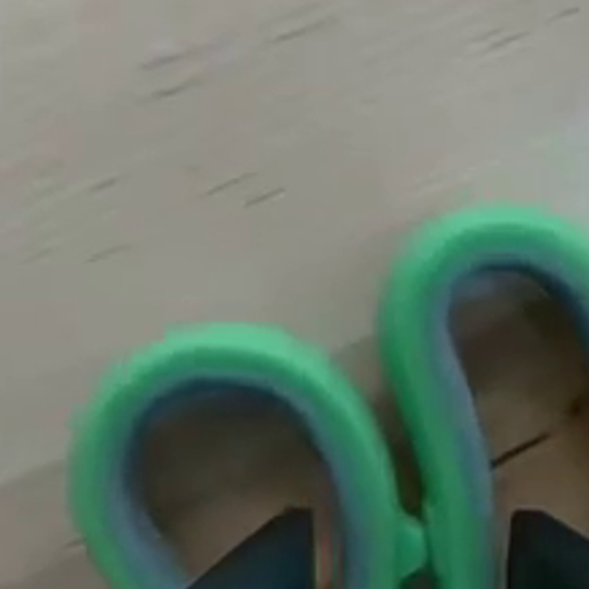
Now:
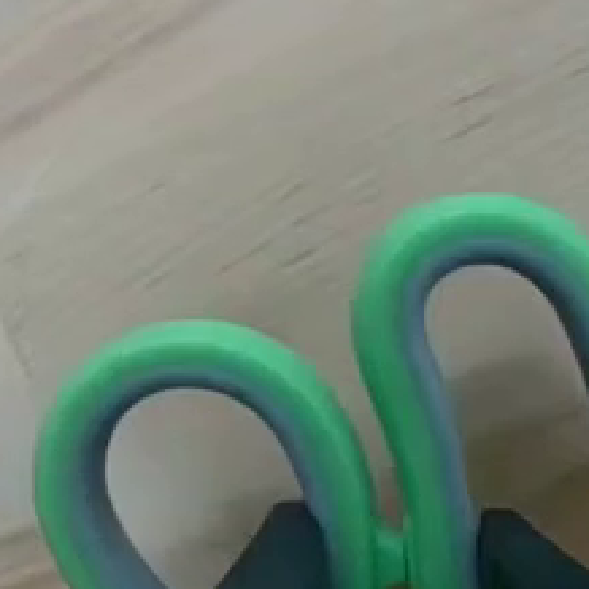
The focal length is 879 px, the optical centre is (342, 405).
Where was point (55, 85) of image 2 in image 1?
out of view
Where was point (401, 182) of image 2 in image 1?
[96, 146]
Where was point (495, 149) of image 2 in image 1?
[193, 117]
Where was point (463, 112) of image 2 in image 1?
[159, 75]
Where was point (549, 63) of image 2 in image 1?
[246, 30]
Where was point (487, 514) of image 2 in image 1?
on the gripper
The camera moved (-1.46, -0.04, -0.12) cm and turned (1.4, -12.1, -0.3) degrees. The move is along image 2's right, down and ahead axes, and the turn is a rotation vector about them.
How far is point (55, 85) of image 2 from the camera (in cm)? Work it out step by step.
Same point in image 1: out of view, so can't triangulate
Depth ≈ 12.1 cm
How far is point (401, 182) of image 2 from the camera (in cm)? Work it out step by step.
Same point in image 1: (96, 146)
Lens distortion: small
Corrected for the turn = (96, 146) rotated by (-1.4, 12.1, 0.3) degrees = (290, 177)
Shift in x = 290 - 401 = -111 px
Pixels from centre = 290 - 342 = -52 px
Depth = (focal length · move right - pixels from centre · move ahead) / shift = (879 · (-1.46) - (-52) · (-0.12)) / (-111) = (-1283.34 - 6.24) / (-111) = -1289.58 / (-111) = 11.6 cm
